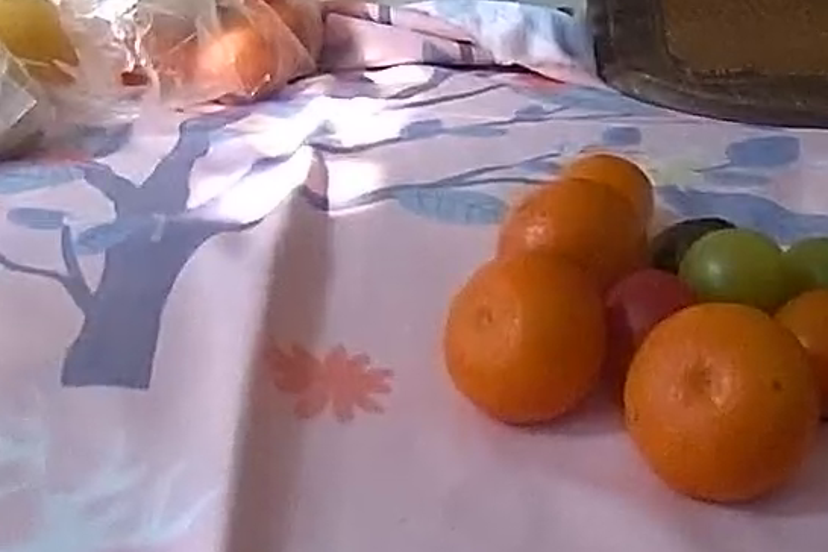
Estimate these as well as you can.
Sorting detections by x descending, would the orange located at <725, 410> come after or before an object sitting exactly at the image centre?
before
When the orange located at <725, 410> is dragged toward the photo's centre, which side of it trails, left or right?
right
